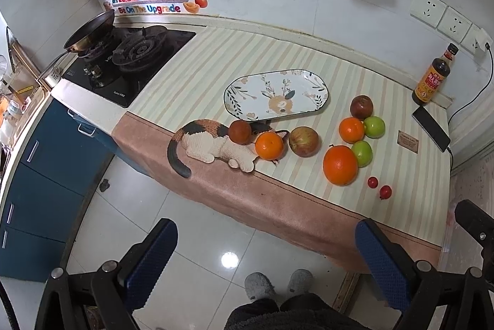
Input: I'm curious, which is larger in real life, the red-green apple near (303,141) or the oval floral plate near (276,95)?
Output: oval floral plate
Input: To get the oval floral plate near (276,95) over to the gas stove near (133,56), would it have to go right or left in the image?
Output: left
Input: Horizontally in the photo, is the path from the red-green apple near (303,141) to the gas stove near (133,56) to the right or to the left?
Output: left
Input: Compared with the red-green apple near (303,141), is the gas stove near (133,56) down or up in the picture?
Output: up
